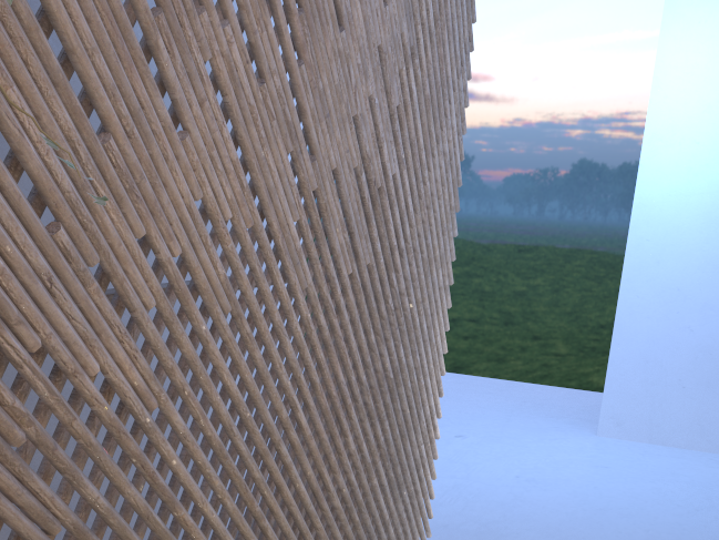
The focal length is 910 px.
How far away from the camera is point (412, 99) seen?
3.94 metres

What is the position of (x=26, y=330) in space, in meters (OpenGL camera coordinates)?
(-0.58, -0.11, -1.67)

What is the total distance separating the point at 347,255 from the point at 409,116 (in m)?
0.83

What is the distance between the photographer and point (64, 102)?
182 cm

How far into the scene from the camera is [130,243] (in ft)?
6.57

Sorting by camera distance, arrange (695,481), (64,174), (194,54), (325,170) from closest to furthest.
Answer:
(64,174) → (194,54) → (325,170) → (695,481)

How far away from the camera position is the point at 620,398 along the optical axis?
8.87 m

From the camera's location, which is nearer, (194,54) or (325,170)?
(194,54)

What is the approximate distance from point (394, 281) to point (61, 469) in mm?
2238

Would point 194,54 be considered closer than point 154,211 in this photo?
No

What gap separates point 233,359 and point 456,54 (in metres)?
2.44

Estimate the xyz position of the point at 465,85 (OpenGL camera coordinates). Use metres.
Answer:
(0.49, 0.78, -4.75)

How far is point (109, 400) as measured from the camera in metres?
2.02

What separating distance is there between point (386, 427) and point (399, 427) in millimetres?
279

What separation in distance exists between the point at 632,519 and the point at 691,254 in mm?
3121

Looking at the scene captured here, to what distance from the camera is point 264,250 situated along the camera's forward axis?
8.72 feet

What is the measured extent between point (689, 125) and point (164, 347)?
24.3 ft

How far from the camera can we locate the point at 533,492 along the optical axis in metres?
6.82

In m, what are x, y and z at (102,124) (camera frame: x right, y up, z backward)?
(-0.48, 0.25, -1.95)

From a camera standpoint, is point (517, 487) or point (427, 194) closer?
point (427, 194)

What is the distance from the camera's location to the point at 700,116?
8.61 meters

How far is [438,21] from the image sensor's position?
13.7 feet

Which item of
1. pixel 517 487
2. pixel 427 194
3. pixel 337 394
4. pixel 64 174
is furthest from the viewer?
pixel 517 487
